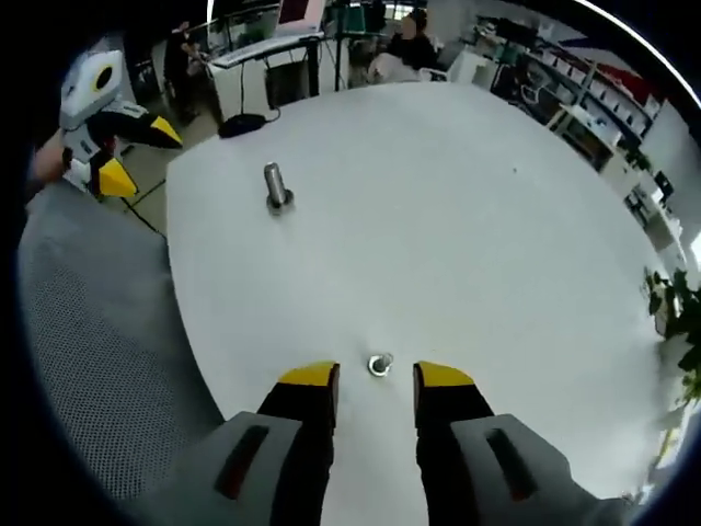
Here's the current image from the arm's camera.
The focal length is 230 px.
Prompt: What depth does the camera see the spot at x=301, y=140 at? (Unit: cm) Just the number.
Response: 37.3

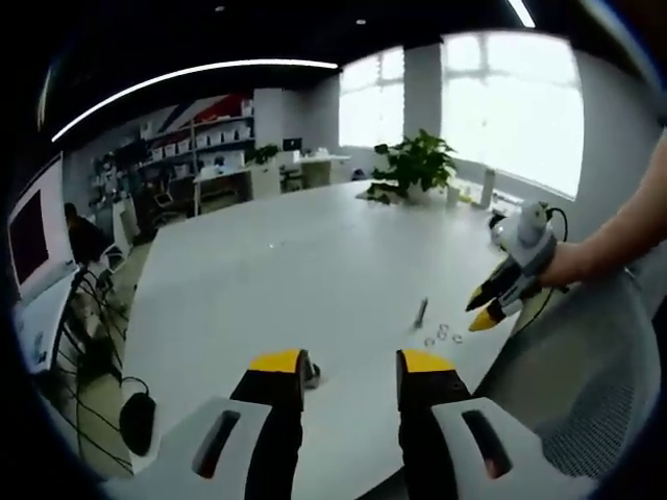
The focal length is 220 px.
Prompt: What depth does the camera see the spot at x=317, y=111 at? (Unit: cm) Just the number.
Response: 432.8

